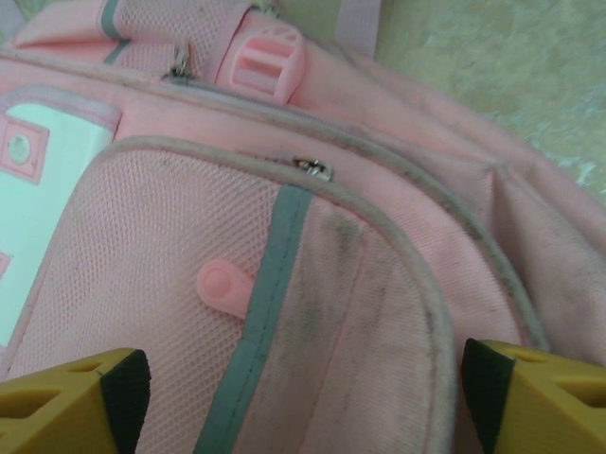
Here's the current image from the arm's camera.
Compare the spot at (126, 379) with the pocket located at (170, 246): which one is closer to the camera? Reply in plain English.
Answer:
I'd say the spot at (126, 379).
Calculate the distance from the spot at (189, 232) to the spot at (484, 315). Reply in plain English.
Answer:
8.2 cm
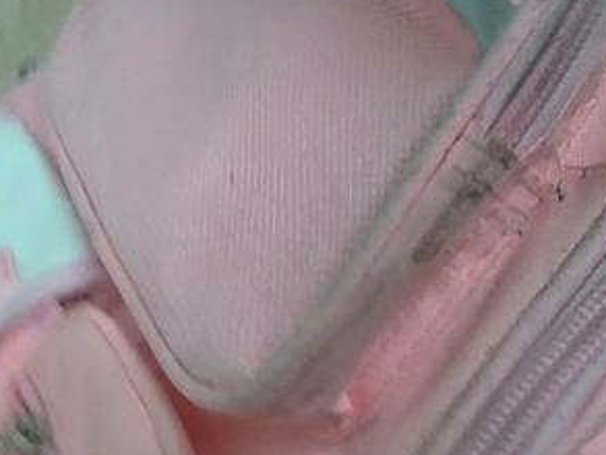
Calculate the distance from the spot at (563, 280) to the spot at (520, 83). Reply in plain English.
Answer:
3.3 cm
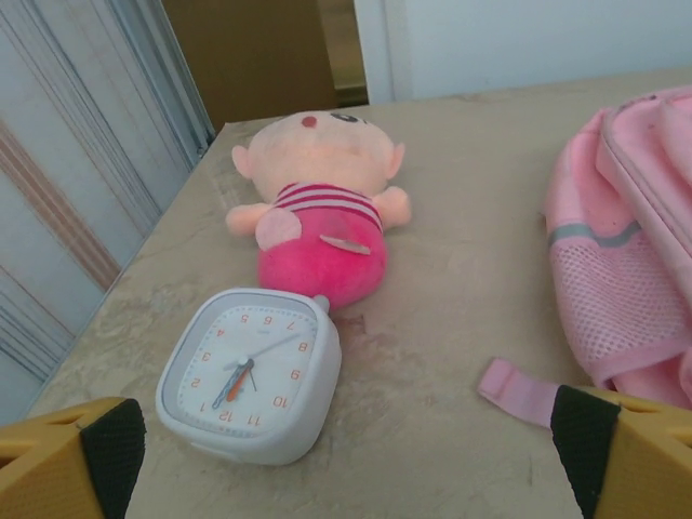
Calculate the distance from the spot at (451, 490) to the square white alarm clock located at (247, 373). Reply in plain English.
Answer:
11.9 cm
